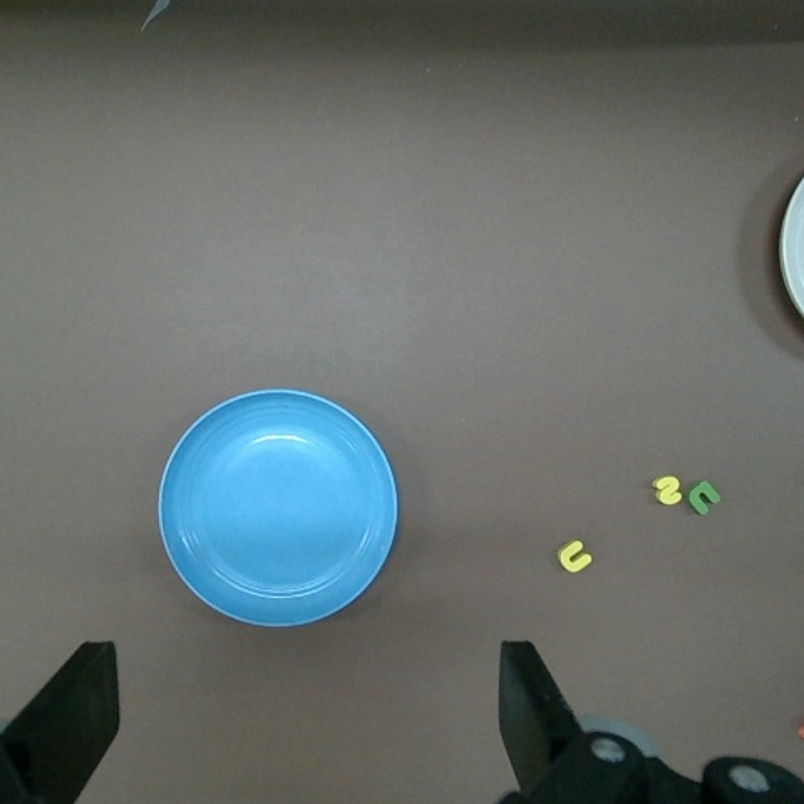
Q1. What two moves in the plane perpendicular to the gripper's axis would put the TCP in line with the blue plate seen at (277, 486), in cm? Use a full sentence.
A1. The alignment correction needed for the blue plate seen at (277, 486) in the tool frame is 5.4cm to the left and 3.8cm down.

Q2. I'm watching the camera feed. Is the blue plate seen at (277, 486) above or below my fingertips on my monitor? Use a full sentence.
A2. In the image, the blue plate seen at (277, 486) is above the fingertips.

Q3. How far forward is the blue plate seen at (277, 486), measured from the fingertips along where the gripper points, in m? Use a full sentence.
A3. Along the gripper's pointing direction, the blue plate seen at (277, 486) lies ahead of the fingertips by 0.388m.

